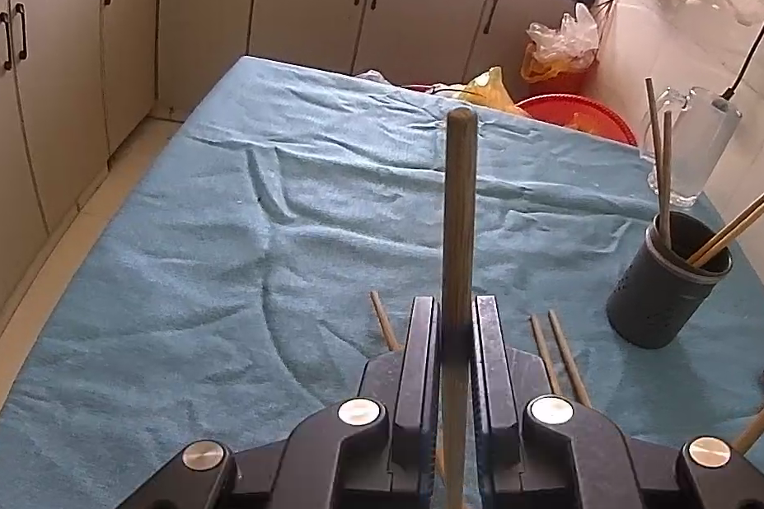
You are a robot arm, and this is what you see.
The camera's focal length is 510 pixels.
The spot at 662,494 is 22.7cm above the table.
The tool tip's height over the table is 19.4cm.
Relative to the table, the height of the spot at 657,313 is 4.1cm.
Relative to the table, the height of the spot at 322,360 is 0.0cm.
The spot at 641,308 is 3.6cm above the table.
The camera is 29.2cm above the table.
